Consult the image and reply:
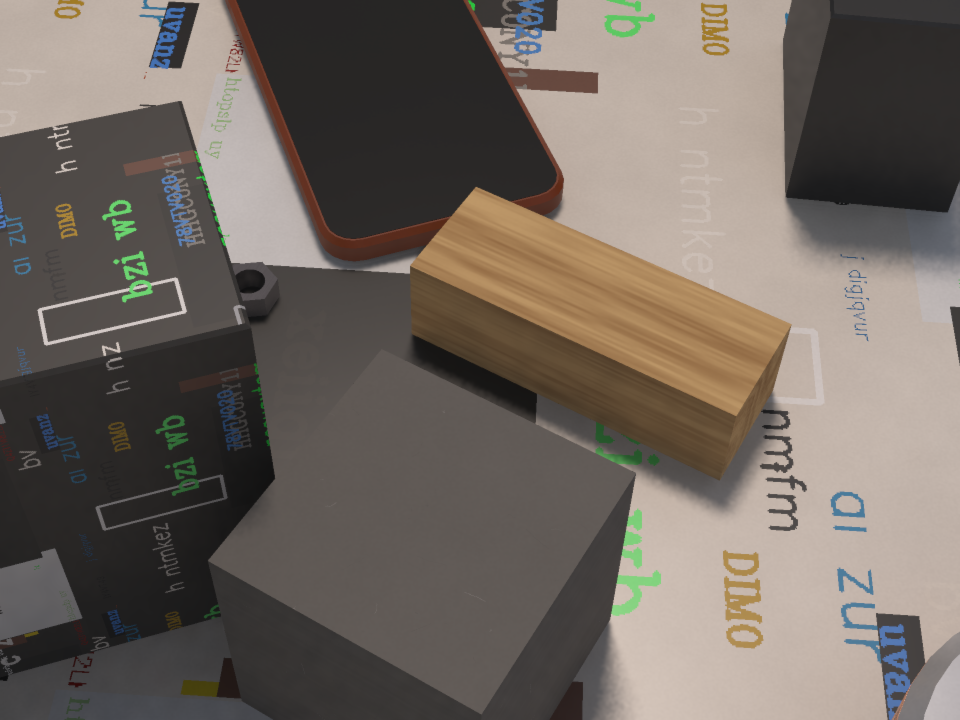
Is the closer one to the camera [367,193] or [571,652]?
[571,652]

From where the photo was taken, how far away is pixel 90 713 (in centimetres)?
32.0

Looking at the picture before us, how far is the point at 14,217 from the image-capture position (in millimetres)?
277

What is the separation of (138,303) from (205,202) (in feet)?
0.087

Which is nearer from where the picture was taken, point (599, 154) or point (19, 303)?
point (19, 303)

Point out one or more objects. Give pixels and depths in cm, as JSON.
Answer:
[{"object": "nut", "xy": [260, 280], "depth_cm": 39.2}, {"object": "cube", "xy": [422, 561], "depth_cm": 27.7}]

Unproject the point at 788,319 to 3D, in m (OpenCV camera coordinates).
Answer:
(0.080, -0.011, 0.391)

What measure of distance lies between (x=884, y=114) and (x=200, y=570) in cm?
21.0

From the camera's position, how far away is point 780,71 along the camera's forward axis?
45.1cm

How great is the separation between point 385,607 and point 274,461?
0.098 meters

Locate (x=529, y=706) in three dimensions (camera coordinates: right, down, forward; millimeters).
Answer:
(10, 68, 294)

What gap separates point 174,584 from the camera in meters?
0.318

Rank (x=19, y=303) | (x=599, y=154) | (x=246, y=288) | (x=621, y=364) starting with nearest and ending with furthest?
1. (x=19, y=303)
2. (x=621, y=364)
3. (x=246, y=288)
4. (x=599, y=154)

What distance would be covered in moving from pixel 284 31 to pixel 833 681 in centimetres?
24.6

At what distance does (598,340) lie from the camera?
352 millimetres

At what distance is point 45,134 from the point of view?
0.954 ft

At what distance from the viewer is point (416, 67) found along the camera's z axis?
43.7 cm

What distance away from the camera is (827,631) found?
0.335m
